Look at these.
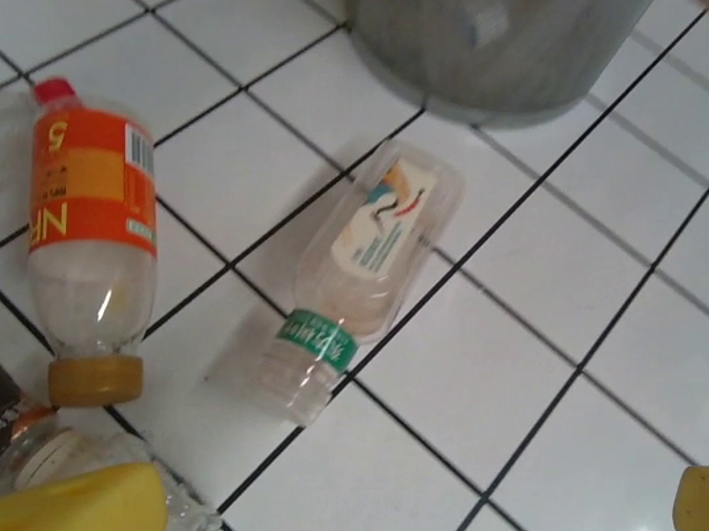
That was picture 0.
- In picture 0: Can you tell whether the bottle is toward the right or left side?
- left
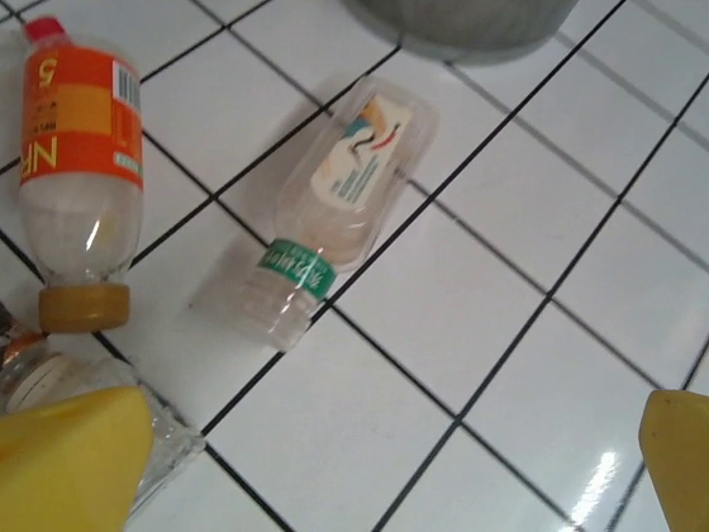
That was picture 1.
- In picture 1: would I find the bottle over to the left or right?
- left
